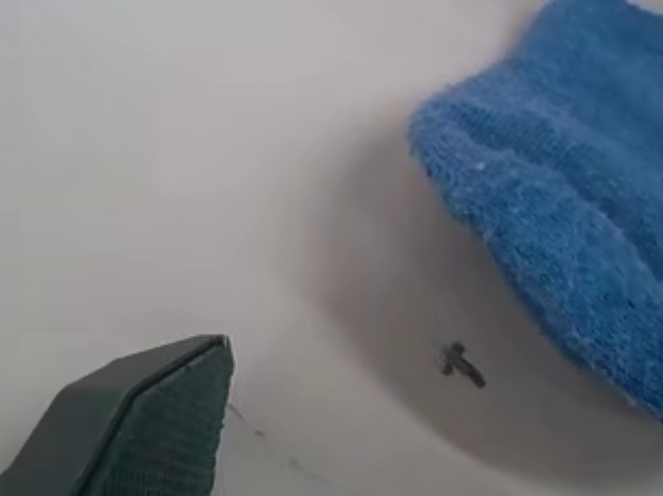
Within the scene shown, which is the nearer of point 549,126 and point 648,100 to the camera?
point 549,126

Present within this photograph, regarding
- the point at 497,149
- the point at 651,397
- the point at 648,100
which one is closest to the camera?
the point at 651,397

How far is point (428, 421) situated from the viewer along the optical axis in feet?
0.399

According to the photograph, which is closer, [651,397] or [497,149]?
[651,397]

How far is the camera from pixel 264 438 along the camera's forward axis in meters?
0.110

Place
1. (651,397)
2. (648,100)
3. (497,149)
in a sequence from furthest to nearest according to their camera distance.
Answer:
(648,100)
(497,149)
(651,397)

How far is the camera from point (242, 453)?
0.108 meters

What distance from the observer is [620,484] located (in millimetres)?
125

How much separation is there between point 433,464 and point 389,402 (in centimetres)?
1.1

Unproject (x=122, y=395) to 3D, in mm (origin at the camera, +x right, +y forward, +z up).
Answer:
(-19, 78, -13)

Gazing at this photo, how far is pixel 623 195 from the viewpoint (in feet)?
0.467

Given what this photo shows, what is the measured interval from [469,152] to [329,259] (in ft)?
0.093

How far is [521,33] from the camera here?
22.7cm

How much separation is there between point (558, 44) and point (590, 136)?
0.150 ft

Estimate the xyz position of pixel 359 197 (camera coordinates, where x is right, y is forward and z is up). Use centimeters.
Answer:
(0.5, 15.1, 0.9)

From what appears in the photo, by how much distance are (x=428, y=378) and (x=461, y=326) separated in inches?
0.55

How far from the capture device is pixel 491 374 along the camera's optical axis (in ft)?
0.435

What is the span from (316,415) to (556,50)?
0.115 m

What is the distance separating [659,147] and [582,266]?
0.231 feet

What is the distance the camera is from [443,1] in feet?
0.723

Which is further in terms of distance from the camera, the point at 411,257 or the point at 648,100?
the point at 648,100

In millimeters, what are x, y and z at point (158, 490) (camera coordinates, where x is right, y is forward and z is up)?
(-16, 79, -22)

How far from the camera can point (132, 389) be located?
79 millimetres
